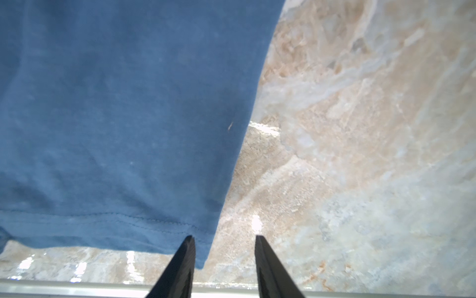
Q: Could you work out how far sideways the hand needs to shift to line up with the blue cloth at [129, 81]?
1. right: 0.049 m 2. left: 0.049 m
A: 2
Q: Check the wrist cam and decide if the hand goes up or down to aim at the blue cloth at [129, 81].
1. down 2. up
A: 2
Q: Let me know the depth of the blue cloth at [129, 81].
1. 0.175 m 2. 0.081 m
A: 2
